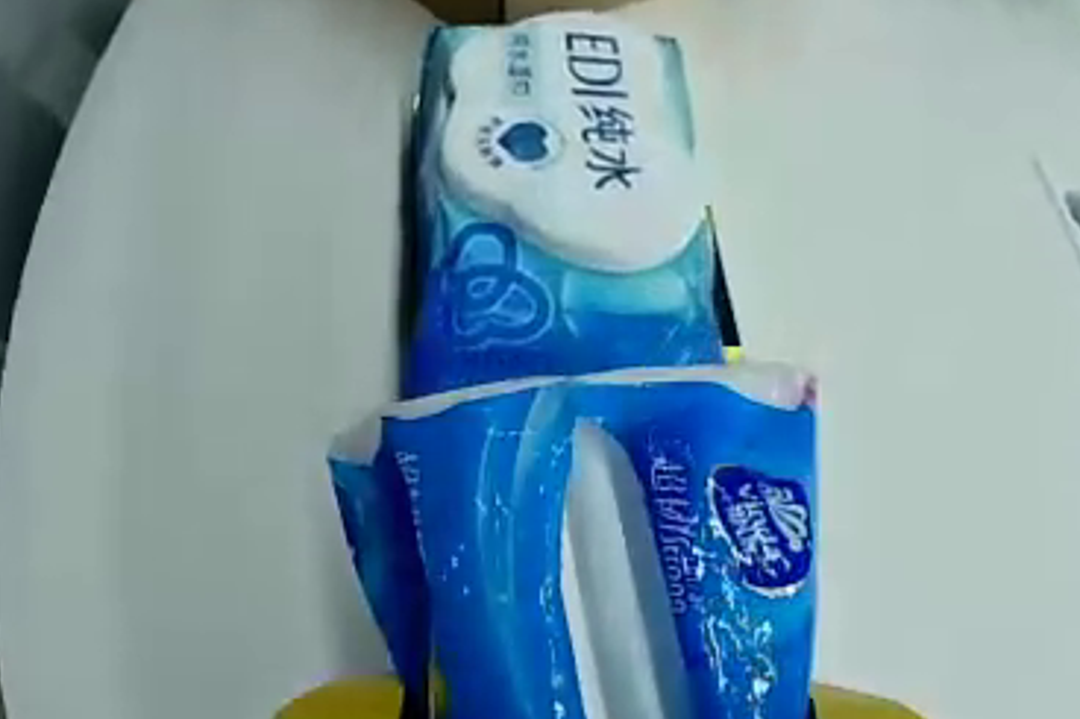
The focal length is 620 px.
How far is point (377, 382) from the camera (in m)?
0.199
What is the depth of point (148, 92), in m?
0.222
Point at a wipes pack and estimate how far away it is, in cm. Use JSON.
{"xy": [564, 230], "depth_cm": 15.0}
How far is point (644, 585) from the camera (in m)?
0.085
